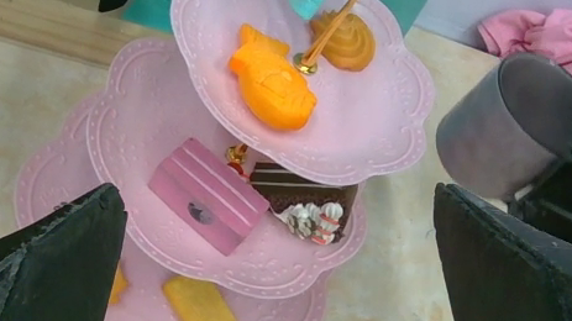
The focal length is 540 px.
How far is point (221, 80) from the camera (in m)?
0.26
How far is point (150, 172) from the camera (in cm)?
32.3
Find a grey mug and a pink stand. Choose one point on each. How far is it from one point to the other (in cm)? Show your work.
Grey mug: pixel (503, 126), depth: about 35.8 cm
Pink stand: pixel (388, 124), depth: about 29.3 cm
Gap in the image plane: about 9.1 cm
Depth gap = 35.8 - 29.3 = 6.5 cm
Total distance = sqrt(gap in the image plane^2 + depth gap^2) = sqrt(9.1^2 + 6.5^2) = 11.2 cm
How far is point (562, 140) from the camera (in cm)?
34.8
